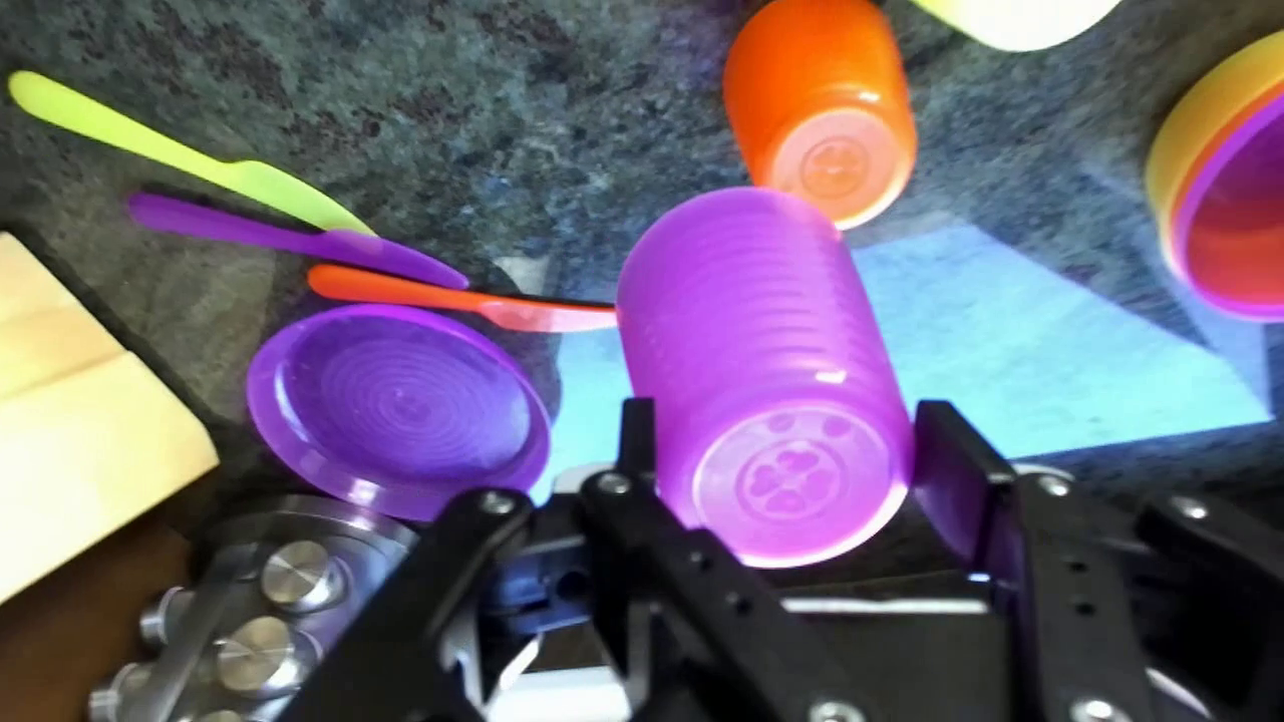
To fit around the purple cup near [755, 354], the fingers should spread 0.052 m.
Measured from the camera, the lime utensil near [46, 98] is 0.341 m away.
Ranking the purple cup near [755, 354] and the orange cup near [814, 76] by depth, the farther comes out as the orange cup.
